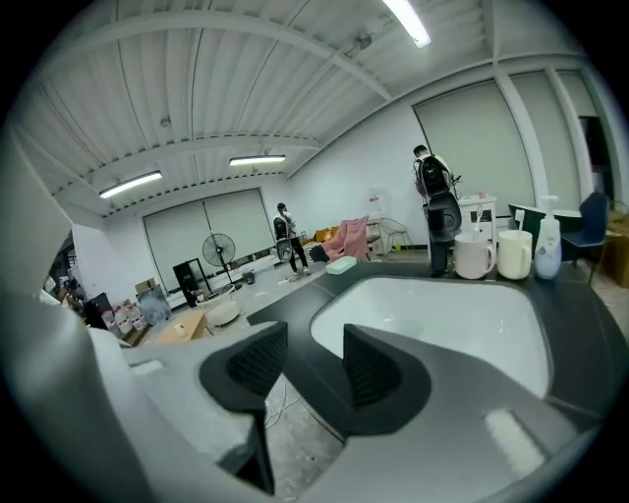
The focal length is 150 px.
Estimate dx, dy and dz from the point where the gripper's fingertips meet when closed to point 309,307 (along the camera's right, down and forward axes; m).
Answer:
(-0.012, 0.109, 0.305)

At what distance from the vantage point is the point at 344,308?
0.36 meters

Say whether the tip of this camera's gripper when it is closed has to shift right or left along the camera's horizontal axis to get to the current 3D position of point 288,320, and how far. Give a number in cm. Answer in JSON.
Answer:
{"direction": "left", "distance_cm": 6.6}

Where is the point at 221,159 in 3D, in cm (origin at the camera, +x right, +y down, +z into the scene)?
(-204.4, -199.0, 260.4)

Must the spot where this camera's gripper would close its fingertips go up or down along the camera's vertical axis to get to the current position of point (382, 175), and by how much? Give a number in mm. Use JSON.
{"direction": "up", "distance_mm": 1526}

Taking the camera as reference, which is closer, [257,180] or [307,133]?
[307,133]

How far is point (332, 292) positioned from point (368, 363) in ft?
1.29

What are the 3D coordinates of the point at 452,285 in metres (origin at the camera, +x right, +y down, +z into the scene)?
(0.326, 0.082, 0.275)

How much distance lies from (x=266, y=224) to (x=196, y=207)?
2.12m

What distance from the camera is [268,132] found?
230.4cm

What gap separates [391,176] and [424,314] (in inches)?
114.93

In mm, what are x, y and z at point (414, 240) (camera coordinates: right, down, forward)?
(1849, -205, 2485)

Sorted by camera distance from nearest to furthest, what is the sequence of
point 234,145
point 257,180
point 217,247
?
point 234,145 < point 217,247 < point 257,180

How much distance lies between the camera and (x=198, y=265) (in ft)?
10.42

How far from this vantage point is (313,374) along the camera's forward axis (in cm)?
20.1

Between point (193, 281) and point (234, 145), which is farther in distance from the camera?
point (193, 281)

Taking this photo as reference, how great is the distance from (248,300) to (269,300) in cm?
55.0

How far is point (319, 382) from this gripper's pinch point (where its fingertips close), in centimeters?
16.8

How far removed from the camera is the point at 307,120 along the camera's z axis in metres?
2.27

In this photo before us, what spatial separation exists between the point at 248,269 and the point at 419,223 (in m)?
4.07

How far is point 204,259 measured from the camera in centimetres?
346.2

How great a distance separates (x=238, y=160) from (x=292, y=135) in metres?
1.27

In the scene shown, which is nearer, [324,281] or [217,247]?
[324,281]

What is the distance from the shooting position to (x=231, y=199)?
3.86 m

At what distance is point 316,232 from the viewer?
170.67 inches

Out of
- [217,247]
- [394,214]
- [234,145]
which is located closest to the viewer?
[234,145]

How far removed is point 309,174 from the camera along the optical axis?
401.8 centimetres
